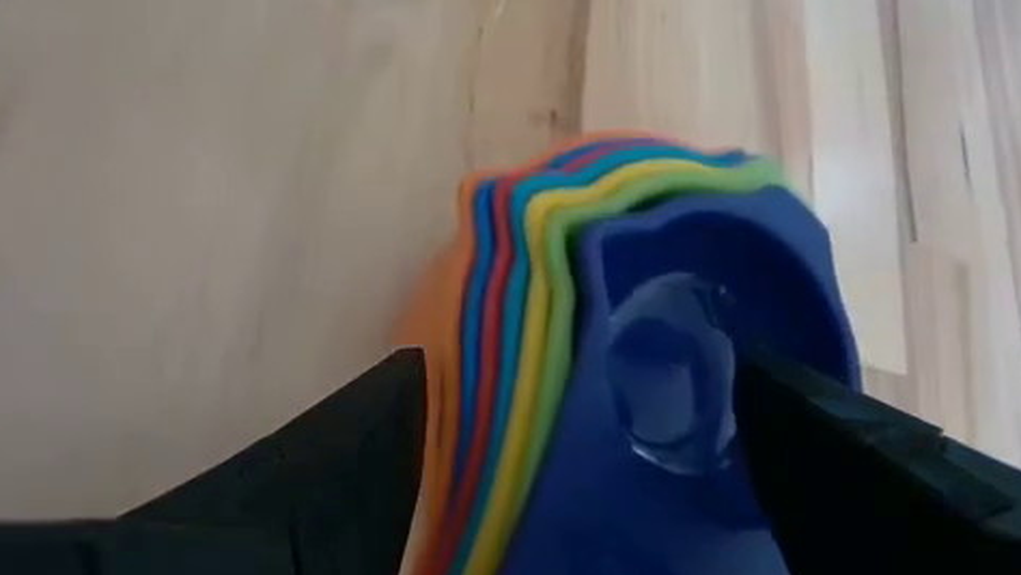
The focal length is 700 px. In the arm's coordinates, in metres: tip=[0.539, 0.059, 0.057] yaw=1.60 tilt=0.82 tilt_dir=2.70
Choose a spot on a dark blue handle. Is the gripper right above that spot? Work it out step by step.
Dark blue handle: pixel (705, 293)
Spot straight below the gripper: (591, 371)
Error right in the picture ≈ 0.020 m
Error up in the picture ≈ 0.014 m
Picture right, in the arm's axes = (cos(yaw), sin(yaw)) = (cos(1.60), sin(1.60)) = (-0.029, 1.000)
Picture up, in the arm's axes = (-sin(yaw), cos(yaw)) = (-1.000, -0.029)
Move = error right × picture right + error up × picture up = 0.020 × (-0.029, 1.000) + 0.014 × (-1.000, -0.029) = (-0.015, 0.020) m
Goal = tip + move = (0.539, 0.059) + (-0.015, 0.020) = (0.524, 0.079) m
Distance to move = √((-0.015)² + 0.020²) = 0.025 m
Lined up (within 0.02 m)? 0.025 ≥ 0.02, so no
